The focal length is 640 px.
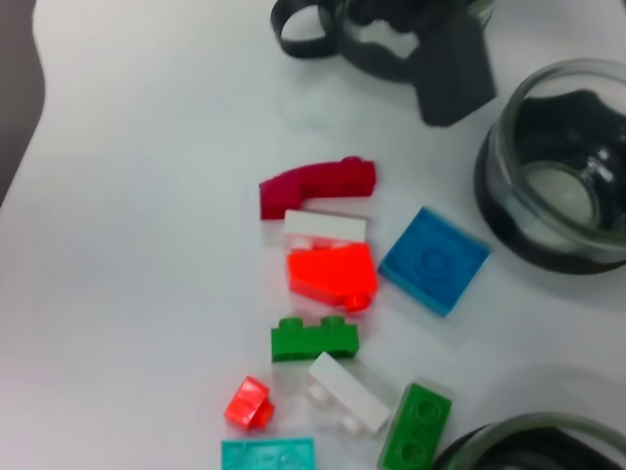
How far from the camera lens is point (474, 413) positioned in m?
0.233

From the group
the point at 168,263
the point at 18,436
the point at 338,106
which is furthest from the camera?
the point at 338,106

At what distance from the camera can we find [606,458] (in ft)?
0.668

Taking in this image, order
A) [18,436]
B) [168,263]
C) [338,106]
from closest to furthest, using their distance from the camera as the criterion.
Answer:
1. [18,436]
2. [168,263]
3. [338,106]

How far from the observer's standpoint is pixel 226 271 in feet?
0.814

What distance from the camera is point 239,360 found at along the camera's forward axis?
0.235 metres

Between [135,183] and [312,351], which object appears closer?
[312,351]

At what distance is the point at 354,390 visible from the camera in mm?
221

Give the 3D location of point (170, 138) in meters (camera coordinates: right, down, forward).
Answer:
(-0.060, -0.041, 0.270)

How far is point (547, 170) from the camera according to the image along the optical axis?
27.5 cm

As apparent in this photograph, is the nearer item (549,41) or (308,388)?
(308,388)

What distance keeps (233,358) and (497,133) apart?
12.6cm

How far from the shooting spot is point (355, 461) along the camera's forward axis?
224mm

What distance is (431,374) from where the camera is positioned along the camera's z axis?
238 mm

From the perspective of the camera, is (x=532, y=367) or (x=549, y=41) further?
(x=549, y=41)

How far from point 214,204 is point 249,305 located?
0.147 feet

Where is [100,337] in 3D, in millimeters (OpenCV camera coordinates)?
(-77, 38, 234)

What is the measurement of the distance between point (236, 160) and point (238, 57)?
5.3cm

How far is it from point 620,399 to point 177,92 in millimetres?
217

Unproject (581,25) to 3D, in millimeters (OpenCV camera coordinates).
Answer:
(129, -101, 312)

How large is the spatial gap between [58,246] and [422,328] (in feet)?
0.469

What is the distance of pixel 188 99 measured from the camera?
0.279m

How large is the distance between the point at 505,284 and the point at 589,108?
0.078 m
